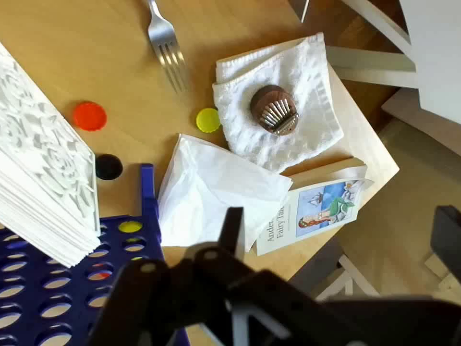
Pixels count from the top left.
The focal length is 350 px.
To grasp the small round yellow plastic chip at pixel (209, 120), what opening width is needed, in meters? Around 0.030 meters, I'd say.
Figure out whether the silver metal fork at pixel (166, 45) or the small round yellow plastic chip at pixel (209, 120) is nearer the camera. The silver metal fork.
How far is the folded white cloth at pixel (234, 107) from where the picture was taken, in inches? That's 16.9 inches.
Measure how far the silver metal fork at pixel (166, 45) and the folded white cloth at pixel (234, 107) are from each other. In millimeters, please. Straight line: 101 millimeters.
